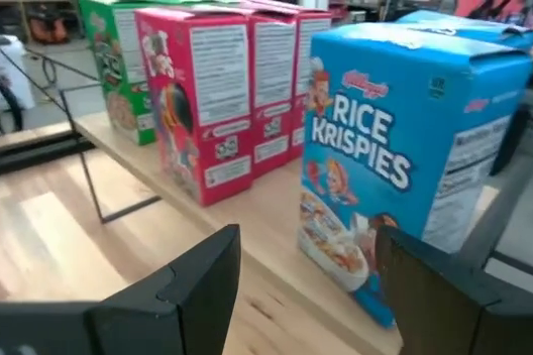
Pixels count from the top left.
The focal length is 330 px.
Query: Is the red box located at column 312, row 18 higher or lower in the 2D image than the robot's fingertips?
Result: The red box located at column 312, row 18 is higher in the 2D image.
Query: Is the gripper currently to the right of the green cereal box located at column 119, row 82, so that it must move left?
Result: Yes.
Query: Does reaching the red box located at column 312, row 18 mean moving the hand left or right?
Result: Measured against the claw, the red box located at column 312, row 18 lies right.
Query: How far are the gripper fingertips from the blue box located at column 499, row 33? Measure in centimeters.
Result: The distance from the fingertips to the blue box located at column 499, row 33 is 12.3 cm.
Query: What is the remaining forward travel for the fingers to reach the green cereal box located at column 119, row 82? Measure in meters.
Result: Only counting the approach direction, the green cereal box located at column 119, row 82 is forward of the fingertip plane by 0.210 m.
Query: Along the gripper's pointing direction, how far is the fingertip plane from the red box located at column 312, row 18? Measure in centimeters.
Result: Projected onto the approach axis, the distance from the fingertips to the red box located at column 312, row 18 comes to 17.9 cm.
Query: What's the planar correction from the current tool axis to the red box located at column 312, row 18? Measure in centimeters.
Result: The in-plane displacement from the gripper axis to the red box located at column 312, row 18 amounts to 1.3 cm to the right and 8.7 cm up.
